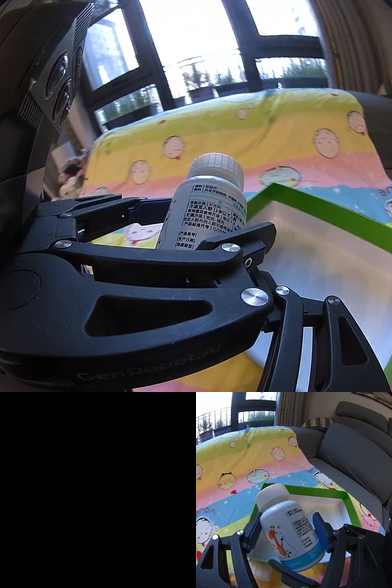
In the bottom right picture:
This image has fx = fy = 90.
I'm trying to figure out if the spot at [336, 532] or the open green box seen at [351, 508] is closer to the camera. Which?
The spot at [336, 532].

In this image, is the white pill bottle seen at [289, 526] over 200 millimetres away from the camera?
No.

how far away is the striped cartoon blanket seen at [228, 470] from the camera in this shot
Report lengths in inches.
14.1 inches.

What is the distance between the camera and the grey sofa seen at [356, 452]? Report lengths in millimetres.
498 millimetres.

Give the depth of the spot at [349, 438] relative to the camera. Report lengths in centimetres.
51.8 centimetres.

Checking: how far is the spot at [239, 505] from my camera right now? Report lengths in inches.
10.6 inches.

